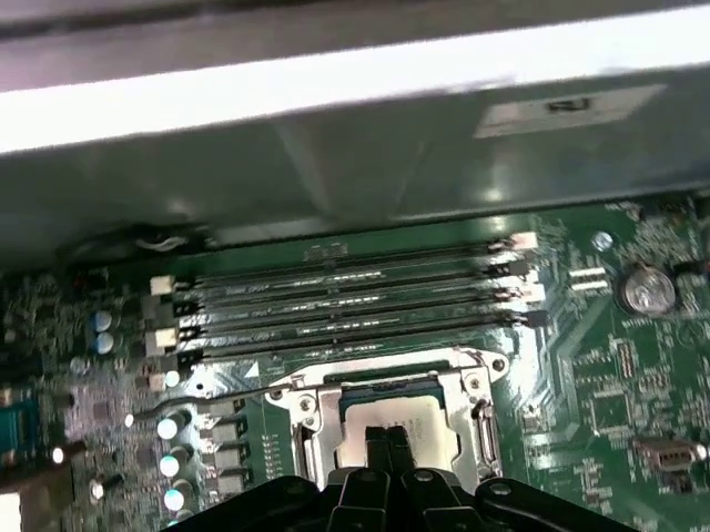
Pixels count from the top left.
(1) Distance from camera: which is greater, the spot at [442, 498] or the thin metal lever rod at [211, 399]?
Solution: That would be the thin metal lever rod at [211, 399].
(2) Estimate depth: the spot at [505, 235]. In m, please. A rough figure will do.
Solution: The camera is 0.19 m from the spot at [505, 235].
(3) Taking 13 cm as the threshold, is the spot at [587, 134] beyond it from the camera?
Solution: no
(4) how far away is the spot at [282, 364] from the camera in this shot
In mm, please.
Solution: It's 184 mm away.
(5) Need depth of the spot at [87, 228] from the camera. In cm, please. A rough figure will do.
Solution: Depth: 13 cm.
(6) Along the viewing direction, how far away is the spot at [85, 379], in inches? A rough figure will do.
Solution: Roughly 7 in from the viewpoint.
